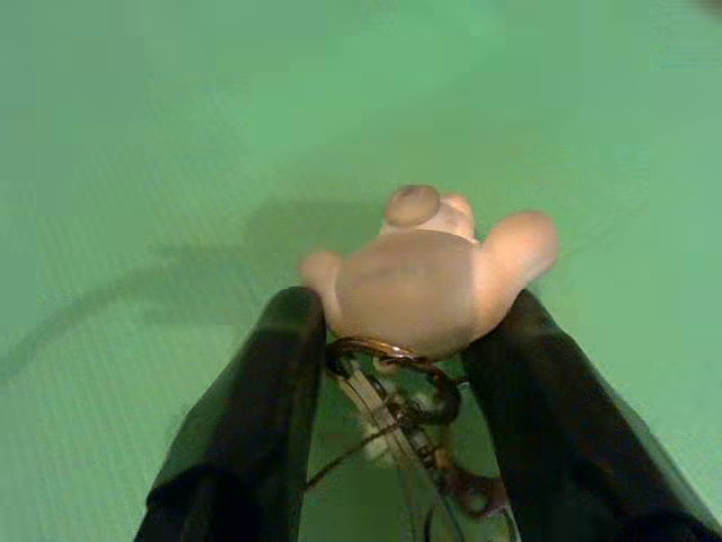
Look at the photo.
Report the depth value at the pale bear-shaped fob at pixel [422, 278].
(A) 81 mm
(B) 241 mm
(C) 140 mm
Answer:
A
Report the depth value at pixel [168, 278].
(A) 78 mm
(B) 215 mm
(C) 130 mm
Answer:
C
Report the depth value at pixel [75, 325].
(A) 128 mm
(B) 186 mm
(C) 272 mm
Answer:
A
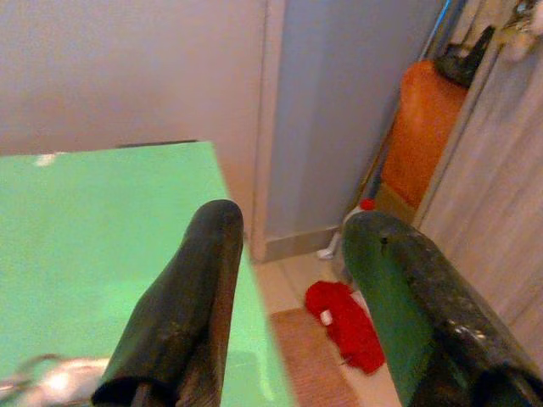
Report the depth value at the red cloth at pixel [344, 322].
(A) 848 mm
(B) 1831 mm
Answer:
A
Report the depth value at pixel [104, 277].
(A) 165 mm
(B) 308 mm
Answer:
B
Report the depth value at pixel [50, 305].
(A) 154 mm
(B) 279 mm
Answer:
B
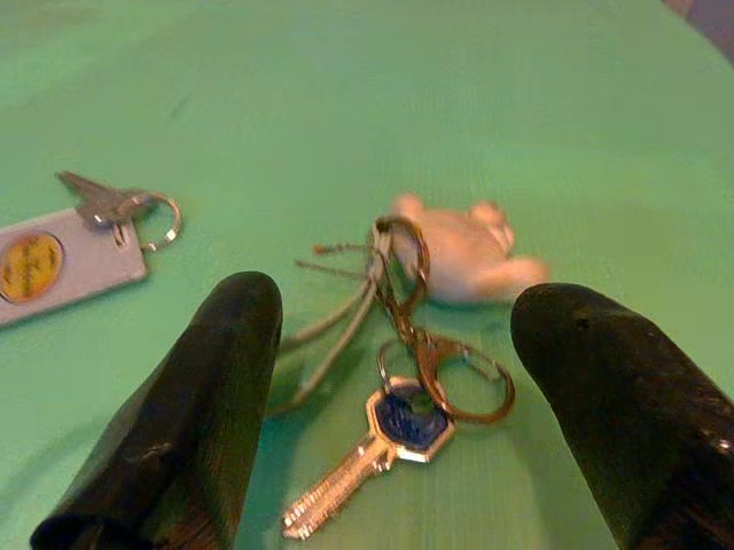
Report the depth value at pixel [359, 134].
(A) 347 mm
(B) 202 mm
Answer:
B
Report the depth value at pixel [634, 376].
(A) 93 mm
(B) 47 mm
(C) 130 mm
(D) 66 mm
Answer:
D
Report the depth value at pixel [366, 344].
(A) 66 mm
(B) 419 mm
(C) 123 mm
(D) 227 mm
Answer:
C
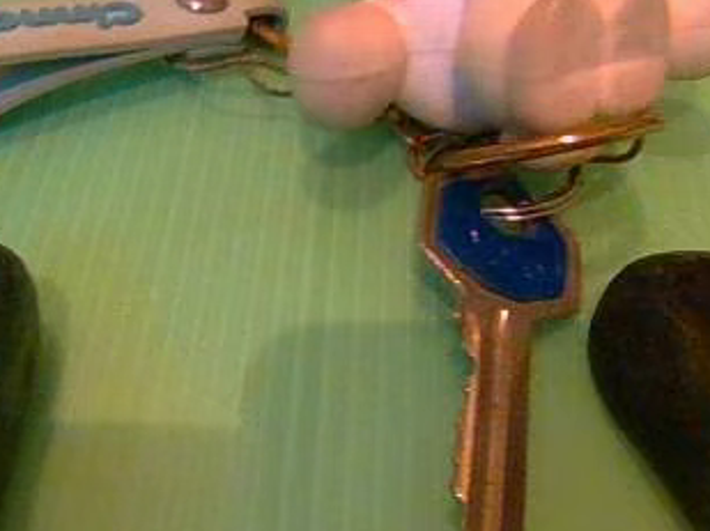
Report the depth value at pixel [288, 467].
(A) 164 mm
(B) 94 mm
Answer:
B
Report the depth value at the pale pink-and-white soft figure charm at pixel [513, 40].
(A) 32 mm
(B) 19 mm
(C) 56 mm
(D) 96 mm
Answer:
D
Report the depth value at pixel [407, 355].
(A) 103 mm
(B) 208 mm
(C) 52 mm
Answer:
A
